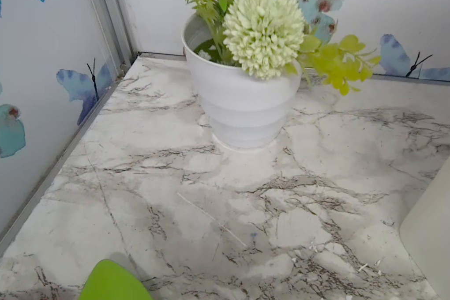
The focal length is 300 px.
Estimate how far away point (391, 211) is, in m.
0.30
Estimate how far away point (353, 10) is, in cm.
42.2
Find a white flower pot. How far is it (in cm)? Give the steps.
Position in the image: (244, 104)
Edge pixels: (188, 66), (285, 121)
Size in the image = sqrt((285 - 188)^2 + (121 - 66)^2) = 112 px
Real size ≈ 11.6 cm
Distance = focal length * real size / size in the image = 300 * 11.6 / 112 = 31.1 cm
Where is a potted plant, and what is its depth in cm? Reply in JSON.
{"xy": [253, 43], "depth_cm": 22.0}
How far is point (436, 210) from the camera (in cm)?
23.2
